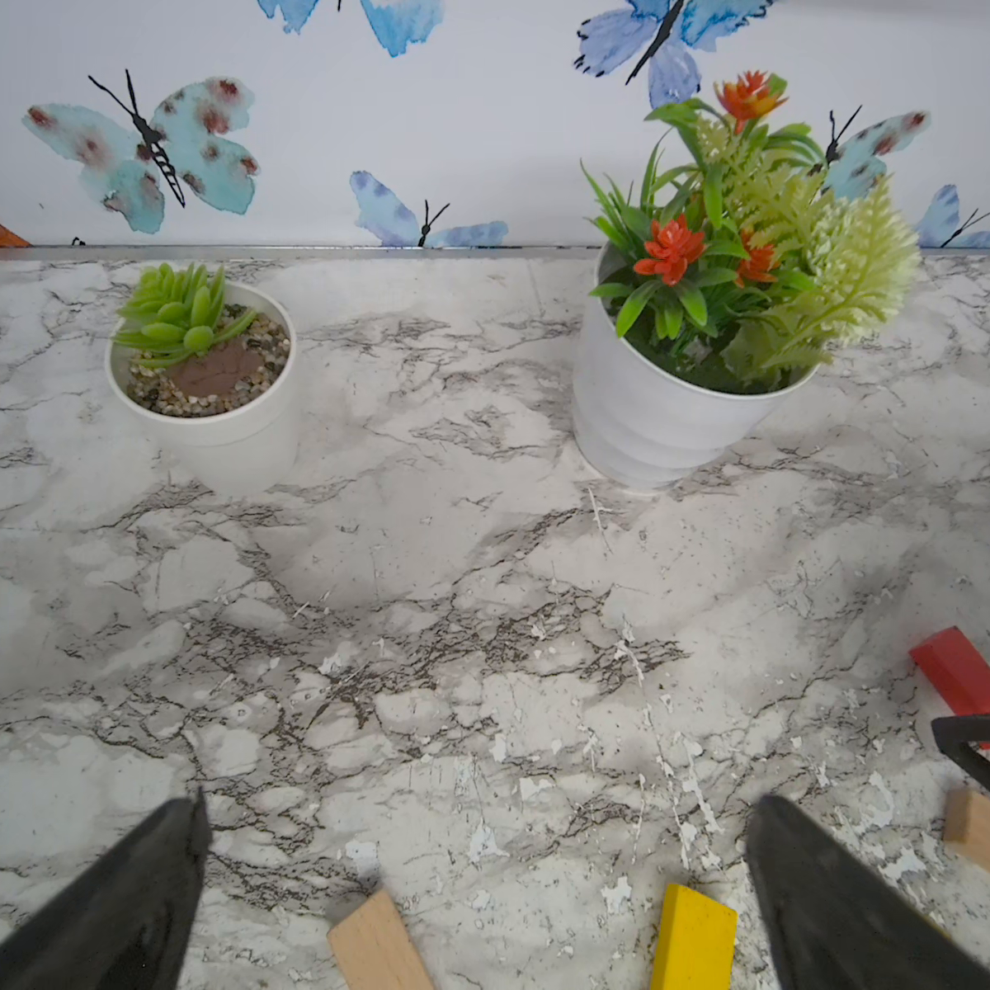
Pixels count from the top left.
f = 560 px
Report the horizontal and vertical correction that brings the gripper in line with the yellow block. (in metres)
Right by 0.11 m / down by 0.19 m.
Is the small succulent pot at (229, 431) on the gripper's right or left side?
Left.
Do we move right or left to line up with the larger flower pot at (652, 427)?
Right.
